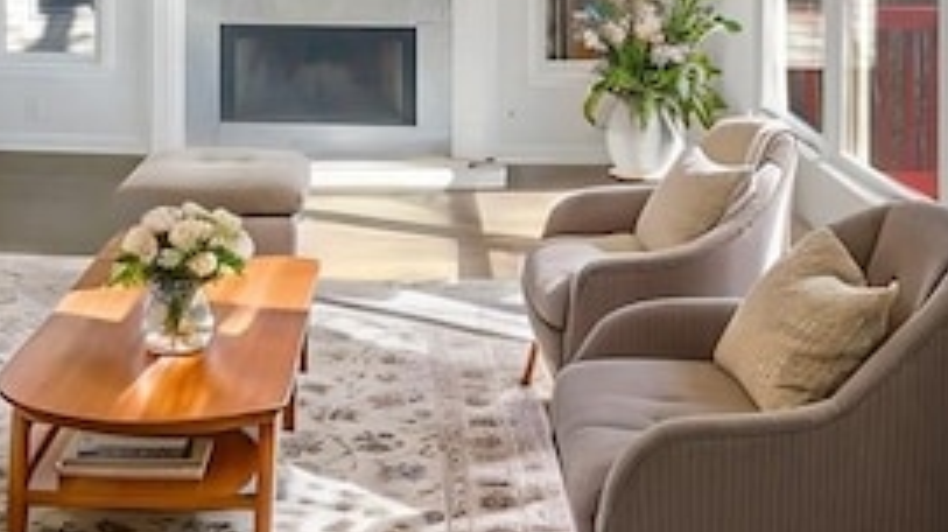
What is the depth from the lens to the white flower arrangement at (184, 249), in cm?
364.5
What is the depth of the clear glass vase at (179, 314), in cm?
368.8
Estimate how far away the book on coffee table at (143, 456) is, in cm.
345.9
